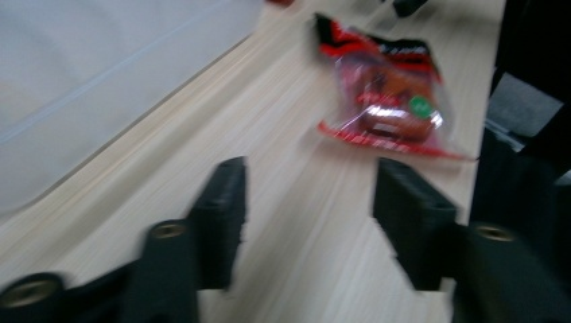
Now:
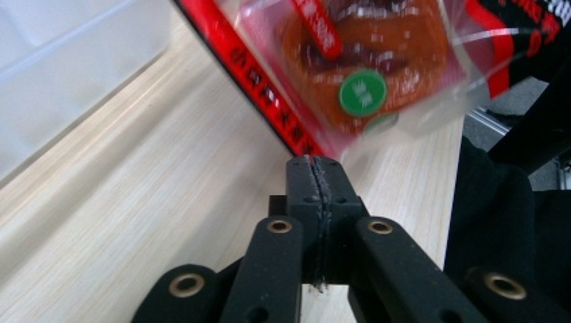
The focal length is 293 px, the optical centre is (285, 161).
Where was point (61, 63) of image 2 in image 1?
[208, 23]
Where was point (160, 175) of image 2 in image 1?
[255, 115]
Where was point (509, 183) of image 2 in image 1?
[530, 165]
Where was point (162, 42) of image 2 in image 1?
[253, 25]
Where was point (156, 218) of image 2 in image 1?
[255, 142]
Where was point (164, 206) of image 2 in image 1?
[260, 135]
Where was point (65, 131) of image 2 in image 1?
[188, 79]
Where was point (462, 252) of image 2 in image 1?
[487, 213]
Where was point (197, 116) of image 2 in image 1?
[278, 79]
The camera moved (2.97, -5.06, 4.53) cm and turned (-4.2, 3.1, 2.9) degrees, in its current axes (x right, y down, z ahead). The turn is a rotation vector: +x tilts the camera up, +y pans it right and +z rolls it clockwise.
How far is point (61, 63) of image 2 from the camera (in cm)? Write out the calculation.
In image 1: (208, 23)
Lens distortion: small
Corrected for the turn = (208, 23) rotated by (4.2, -3.1, -2.9) degrees = (180, -2)
Disparity in x = 180 − 61 = 119 px
Pixels from centre = 180 − 285 = -105 px
Depth = (focal length × move right − pixels from centre × move ahead) / disparity = (293 × 2.97 − (-105) × 4.53) / 119 = (870.21 − (-475.65)) / 119 = 1345.86 / 119 = 11.3 cm
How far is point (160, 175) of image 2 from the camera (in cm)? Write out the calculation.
In image 1: (255, 115)
Lens distortion: small
Corrected for the turn = (255, 115) rotated by (4.2, -3.1, -2.9) degrees = (235, 94)
Disparity in y = 94 − 175 = -81 px
Pixels from centre = 94 − 161 = -67 px
Depth = (focal length × move down − pixels from centre × move ahead) / disparity = (293 × (-5.06) − (-67) × 4.53) / (-81) = (-1482.58 − (-303.51)) / (-81) = -1179.07 / (-81) = 14.6 cm
